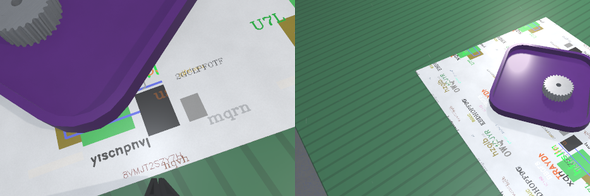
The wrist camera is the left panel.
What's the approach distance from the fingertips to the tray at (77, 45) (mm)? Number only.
58
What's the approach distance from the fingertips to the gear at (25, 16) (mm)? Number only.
53
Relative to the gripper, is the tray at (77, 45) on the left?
yes
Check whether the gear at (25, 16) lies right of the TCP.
no
